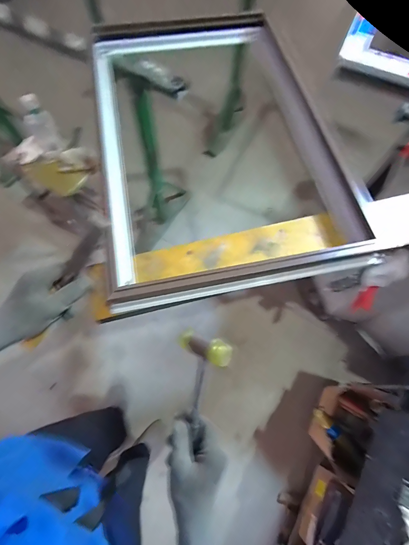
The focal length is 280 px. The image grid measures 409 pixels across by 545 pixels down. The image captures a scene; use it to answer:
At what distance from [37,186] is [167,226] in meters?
0.78

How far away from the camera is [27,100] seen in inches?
40.02

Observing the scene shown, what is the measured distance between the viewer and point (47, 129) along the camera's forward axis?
44.21 inches

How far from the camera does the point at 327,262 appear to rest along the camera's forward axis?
1.823ft

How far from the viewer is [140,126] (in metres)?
1.04

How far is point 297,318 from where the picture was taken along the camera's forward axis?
1.50 m

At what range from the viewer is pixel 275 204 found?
6.075ft

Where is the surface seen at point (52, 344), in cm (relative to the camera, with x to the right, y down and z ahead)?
(-74.8, 35.2, 138.1)

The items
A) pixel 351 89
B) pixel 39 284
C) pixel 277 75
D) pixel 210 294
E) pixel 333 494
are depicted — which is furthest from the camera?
pixel 333 494

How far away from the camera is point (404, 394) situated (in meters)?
0.96

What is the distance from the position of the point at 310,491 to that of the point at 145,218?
1475mm

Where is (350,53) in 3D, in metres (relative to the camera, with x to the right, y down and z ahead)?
(0.401, -0.603, 0.772)

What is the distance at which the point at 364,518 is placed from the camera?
2.494ft

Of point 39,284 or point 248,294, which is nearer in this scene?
point 39,284

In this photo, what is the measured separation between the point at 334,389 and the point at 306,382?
16.8 cm

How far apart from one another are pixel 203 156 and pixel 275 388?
1.49 m

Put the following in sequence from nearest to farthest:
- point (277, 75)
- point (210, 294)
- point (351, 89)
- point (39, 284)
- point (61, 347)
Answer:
1. point (39, 284)
2. point (210, 294)
3. point (277, 75)
4. point (351, 89)
5. point (61, 347)

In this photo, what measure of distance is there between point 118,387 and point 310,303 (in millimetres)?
1048

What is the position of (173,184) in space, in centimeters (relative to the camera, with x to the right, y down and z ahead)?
(-19.8, -56.5, 180.8)

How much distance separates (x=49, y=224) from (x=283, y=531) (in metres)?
2.09

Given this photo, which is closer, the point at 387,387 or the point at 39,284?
the point at 39,284

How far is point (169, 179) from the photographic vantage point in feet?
5.87

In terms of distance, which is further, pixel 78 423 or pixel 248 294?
pixel 248 294
